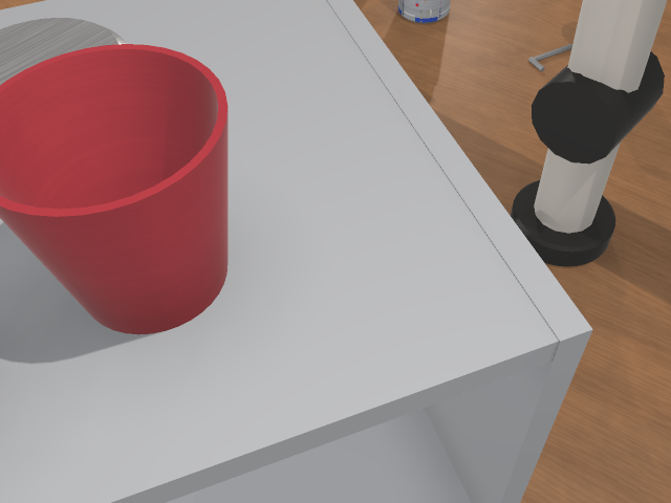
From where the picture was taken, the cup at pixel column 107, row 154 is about 27cm away.
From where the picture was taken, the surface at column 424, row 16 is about 115cm away.
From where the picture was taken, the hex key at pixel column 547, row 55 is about 109cm away.
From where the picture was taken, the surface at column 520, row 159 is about 95cm away.
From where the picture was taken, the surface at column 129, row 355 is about 26cm away.
